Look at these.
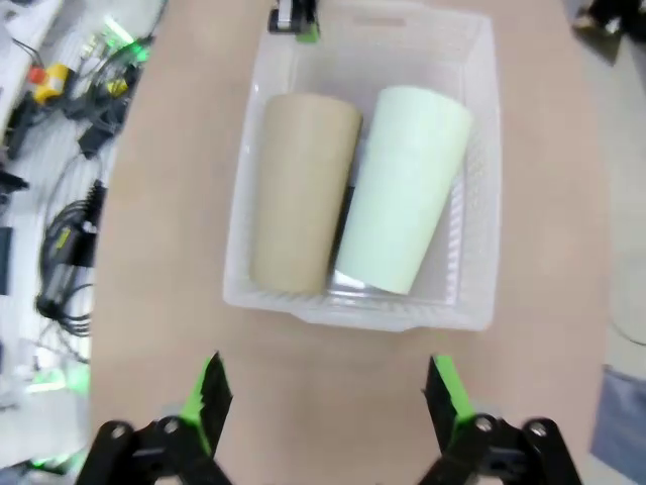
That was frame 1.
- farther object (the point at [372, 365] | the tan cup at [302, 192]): The point at [372, 365].
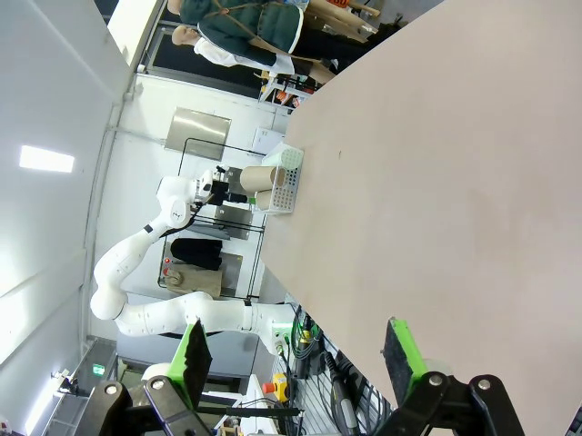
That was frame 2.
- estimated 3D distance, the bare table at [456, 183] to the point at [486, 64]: 15 centimetres.
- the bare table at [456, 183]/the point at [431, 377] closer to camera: The point at [431, 377].
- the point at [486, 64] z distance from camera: 31 centimetres.
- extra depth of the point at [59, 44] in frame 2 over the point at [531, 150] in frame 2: 145 centimetres.
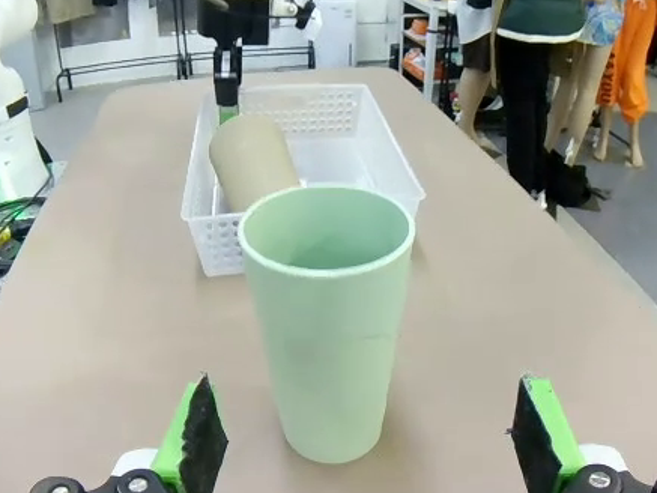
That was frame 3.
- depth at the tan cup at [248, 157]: 51 centimetres.
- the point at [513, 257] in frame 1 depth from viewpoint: 33 centimetres.
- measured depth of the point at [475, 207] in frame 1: 33 centimetres.
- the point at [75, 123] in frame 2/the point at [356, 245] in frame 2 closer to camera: The point at [356, 245] in frame 2.
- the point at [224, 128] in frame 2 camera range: 405 centimetres.
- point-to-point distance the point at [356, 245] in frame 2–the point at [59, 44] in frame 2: 255 centimetres.
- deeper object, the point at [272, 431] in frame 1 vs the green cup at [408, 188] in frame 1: The point at [272, 431] in frame 1.
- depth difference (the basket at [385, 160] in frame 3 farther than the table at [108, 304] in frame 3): 12 centimetres.
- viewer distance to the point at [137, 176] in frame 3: 68 centimetres.
